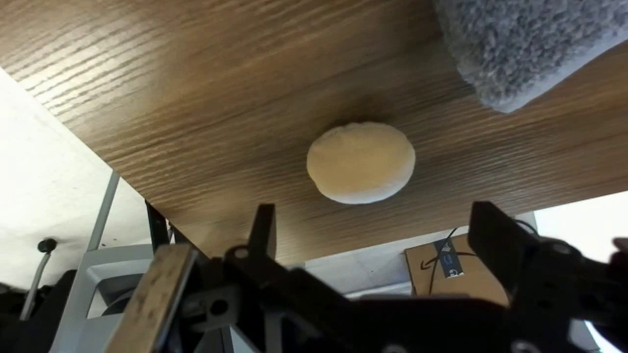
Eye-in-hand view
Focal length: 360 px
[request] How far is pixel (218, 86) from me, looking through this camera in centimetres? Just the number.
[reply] 17.7
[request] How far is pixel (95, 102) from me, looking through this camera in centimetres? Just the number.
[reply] 18.3
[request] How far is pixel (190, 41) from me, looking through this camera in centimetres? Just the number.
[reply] 16.1
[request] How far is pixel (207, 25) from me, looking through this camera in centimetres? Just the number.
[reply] 15.6
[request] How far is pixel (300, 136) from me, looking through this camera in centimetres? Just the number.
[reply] 19.7
